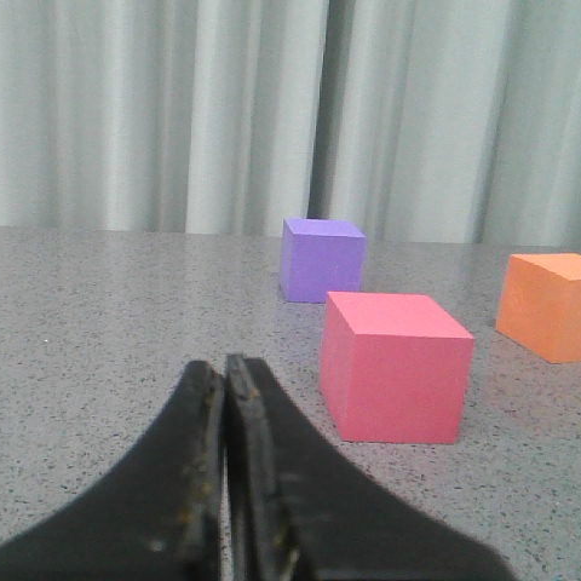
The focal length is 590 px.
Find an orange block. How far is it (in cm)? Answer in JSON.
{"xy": [553, 309], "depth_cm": 41.3}
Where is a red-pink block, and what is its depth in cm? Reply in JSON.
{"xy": [395, 351], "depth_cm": 29.4}
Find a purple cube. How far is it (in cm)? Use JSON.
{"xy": [322, 251], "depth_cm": 49.2}
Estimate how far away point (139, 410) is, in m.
0.324
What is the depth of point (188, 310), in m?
0.470
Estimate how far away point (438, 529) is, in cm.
6.3
